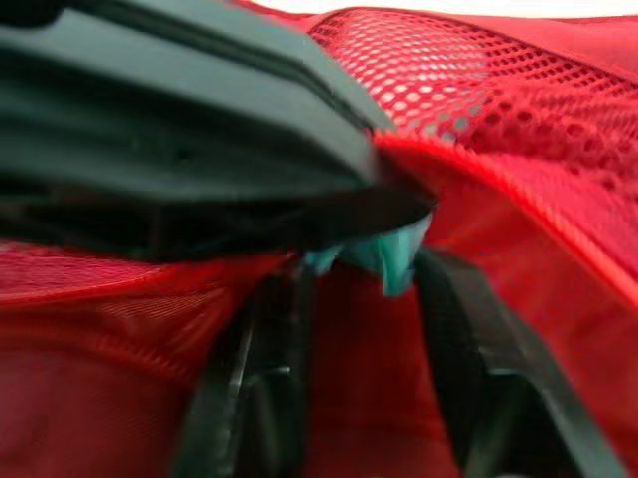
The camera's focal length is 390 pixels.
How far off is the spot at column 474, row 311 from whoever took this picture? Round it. 0.06 m, roughly.
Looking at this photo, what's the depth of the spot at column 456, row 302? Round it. I'd say 0.07 m.
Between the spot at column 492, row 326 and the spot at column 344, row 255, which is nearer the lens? That would be the spot at column 492, row 326.
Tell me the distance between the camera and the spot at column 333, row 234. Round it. Estimated at 0.06 m.
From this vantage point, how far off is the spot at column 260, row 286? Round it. It's 0.08 m away.
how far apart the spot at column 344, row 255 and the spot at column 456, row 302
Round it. Approximately 0.03 m.
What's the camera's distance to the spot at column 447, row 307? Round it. The depth is 0.07 m.
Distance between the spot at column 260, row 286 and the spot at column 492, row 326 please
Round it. 0.04 m
